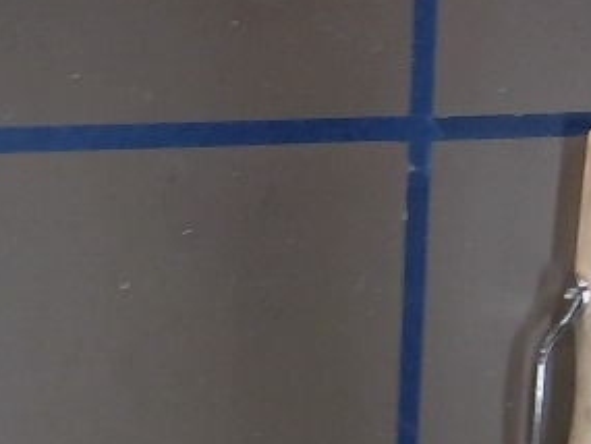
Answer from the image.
the surface at (392, 364) depth from viewpoint ... 40.8 centimetres
real distance the surface at (293, 411) to the surface at (75, 131) ... 14.7 centimetres
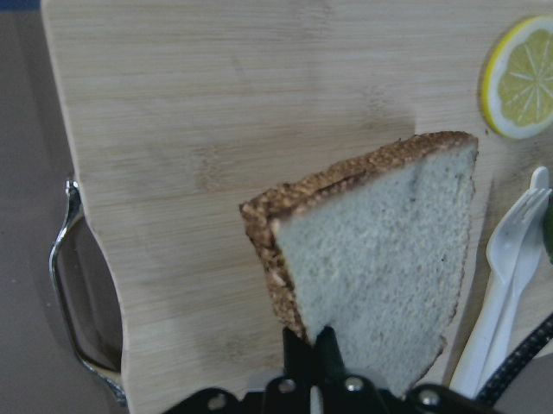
the surface at (399, 341) depth from viewpoint ... 17.6 centimetres
real distance the surface at (233, 214) to the surface at (216, 218) ... 0.8 centimetres
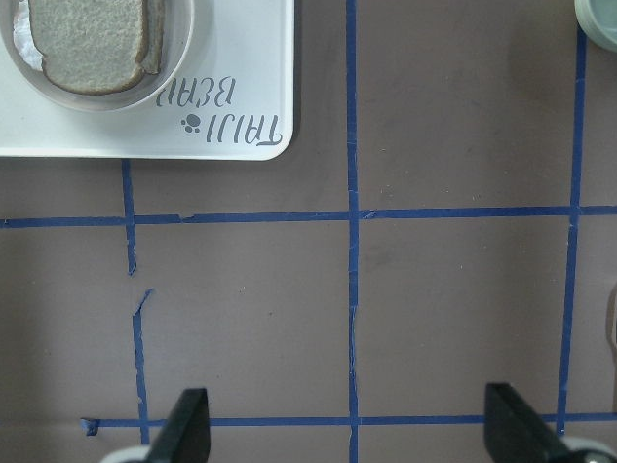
the surface at (473, 167) depth from viewpoint ... 47.7 centimetres
real distance the surface at (44, 444) to the surface at (602, 211) ... 69.2 centimetres
